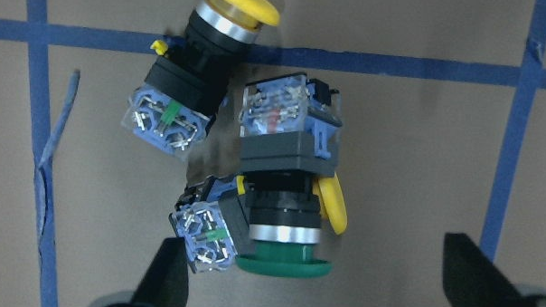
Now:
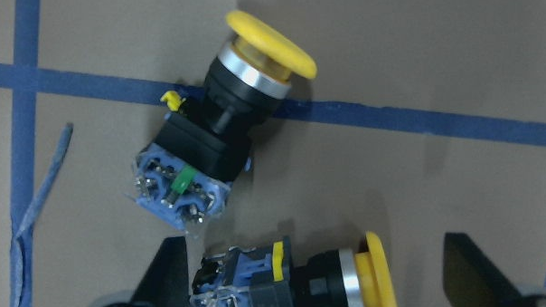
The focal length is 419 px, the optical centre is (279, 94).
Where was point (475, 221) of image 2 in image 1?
[425, 150]
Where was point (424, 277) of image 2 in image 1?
[382, 198]
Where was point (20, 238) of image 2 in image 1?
[41, 168]
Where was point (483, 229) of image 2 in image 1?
[432, 156]
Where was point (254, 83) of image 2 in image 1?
[225, 31]
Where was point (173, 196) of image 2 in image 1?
[163, 127]
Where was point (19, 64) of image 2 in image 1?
[32, 21]
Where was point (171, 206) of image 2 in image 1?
[162, 134]
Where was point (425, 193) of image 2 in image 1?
[381, 126]
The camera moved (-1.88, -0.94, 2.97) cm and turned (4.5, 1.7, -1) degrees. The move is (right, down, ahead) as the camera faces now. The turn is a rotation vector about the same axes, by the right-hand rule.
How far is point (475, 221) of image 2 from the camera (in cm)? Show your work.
Match in image 1: (425, 150)
Lens distortion: small
Corrected for the turn = (425, 150) rotated by (-4.5, -1.7, 1) degrees = (412, 186)
Disparity in x = 412 - 475 = -63 px
Pixels from centre = 412 - 279 = 133 px
Depth = (focal length * move right - pixels from centre * move ahead) / disparity = (419 * (-1.88) - 133 * 2.97) / (-63) = (-787.72 - 395.01) / (-63) = -1182.73 / (-63) = 18.8 cm
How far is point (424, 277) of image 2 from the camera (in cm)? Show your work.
Match in image 1: (382, 198)
Lens distortion: small
Corrected for the turn = (382, 198) rotated by (-4.5, -1.7, 1) degrees = (369, 235)
Disparity in x = 369 - 424 = -55 px
Pixels from centre = 369 - 279 = 90 px
Depth = (focal length * move right - pixels from centre * move ahead) / disparity = (419 * (-1.88) - 90 * 2.97) / (-55) = (-787.72 - 267.3) / (-55) = -1055.02 / (-55) = 19.2 cm
